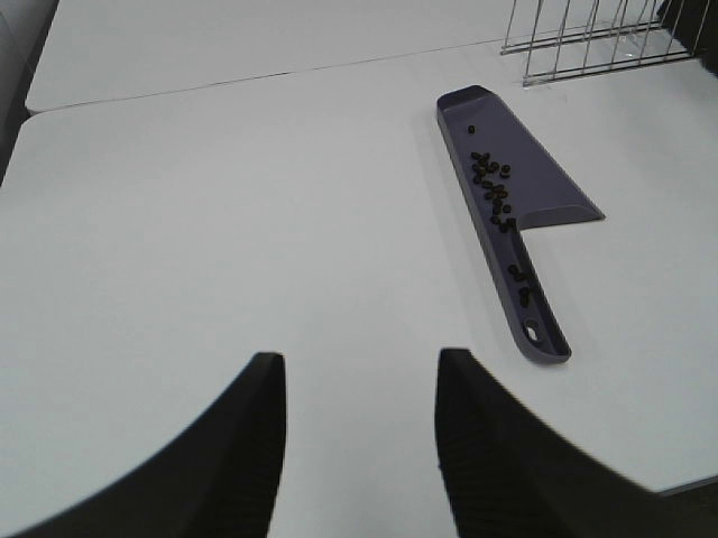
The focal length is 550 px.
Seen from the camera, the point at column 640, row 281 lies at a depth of 0.443 m.
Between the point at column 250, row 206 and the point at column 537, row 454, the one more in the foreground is the point at column 537, row 454.
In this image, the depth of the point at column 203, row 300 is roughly 0.455 m.
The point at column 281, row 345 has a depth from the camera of 0.420 m.
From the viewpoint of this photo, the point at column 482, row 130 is 0.591 m away.
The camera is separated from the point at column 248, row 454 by 0.085 m.
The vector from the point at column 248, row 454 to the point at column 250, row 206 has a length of 0.459 m.
